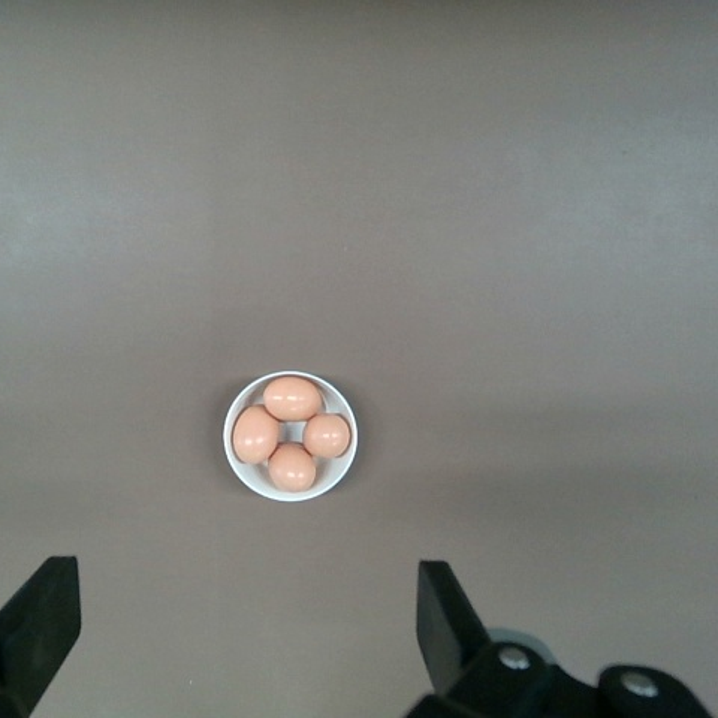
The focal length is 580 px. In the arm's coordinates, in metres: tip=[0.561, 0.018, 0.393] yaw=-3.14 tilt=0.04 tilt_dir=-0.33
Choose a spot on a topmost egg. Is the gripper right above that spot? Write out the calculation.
Topmost egg: pixel (292, 400)
Where the gripper would land: (288, 387)
Offset right in the picture ≈ 0.004 m
Offset up in the picture ≈ -0.011 m
Picture right, in the arm's axes = (cos(yaw), sin(yaw)) = (cos(-3.14), sin(-3.14)) = (-1.000, -0.002)
Picture up, in the arm's axes = (-sin(yaw), cos(yaw)) = (0.002, -1.000)
Move = offset right × picture right + offset up × picture up = 0.004 × (-1.000, -0.002) + (-0.011) × (0.002, -1.000) = (-0.004, 0.011) m
New position = tip + move = (0.561, 0.018) + (-0.004, 0.011) = (0.557, 0.029) m
Length of the move = √((-0.004)² + 0.011²) = 0.012 m
Lined up (within 0.02 m)? 0.012 < 0.02, so yes
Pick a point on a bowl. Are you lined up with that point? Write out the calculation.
Bowl: pixel (332, 470)
Where the gripper would land: (288, 387)
Offset right in the picture ≈ 0.040 m
Offset up in the picture ≈ -0.080 m
Picture right, in the arm's axes = (cos(yaw), sin(yaw)) = (cos(-3.14), sin(-3.14)) = (-1.000, -0.002)
Picture up, in the arm's axes = (-sin(yaw), cos(yaw)) = (0.002, -1.000)
Move = offset right × picture right + offset up × picture up = 0.040 × (-1.000, -0.002) + (-0.080) × (0.002, -1.000) = (-0.040, 0.080) m
New position = tip + move = (0.561, 0.018) + (-0.040, 0.080) = (0.521, 0.098) m
Length of the move = √((-0.040)² + 0.080²) = 0.089 m
Lined up (within 0.02 m)? 0.089 ≥ 0.02, so no
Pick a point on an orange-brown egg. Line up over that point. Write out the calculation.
Orange-brown egg: pixel (292, 470)
Where the gripper would land: (288, 387)
Offset right in the picture ≈ 0.003 m
Offset up in the picture ≈ -0.074 m
Picture right, in the arm's axes = (cos(yaw), sin(yaw)) = (cos(-3.14), sin(-3.14)) = (-1.000, -0.002)
Picture up, in the arm's axes = (-sin(yaw), cos(yaw)) = (0.002, -1.000)
Move = offset right × picture right + offset up × picture up = 0.003 × (-1.000, -0.002) + (-0.074) × (0.002, -1.000) = (-0.003, 0.074) m
New position = tip + move = (0.561, 0.018) + (-0.003, 0.074) = (0.558, 0.092) m
Length of the move = √((-0.003)² + 0.074²) = 0.074 m
Lined up already (within 0.02 m)? 0.074 ≥ 0.02, so no
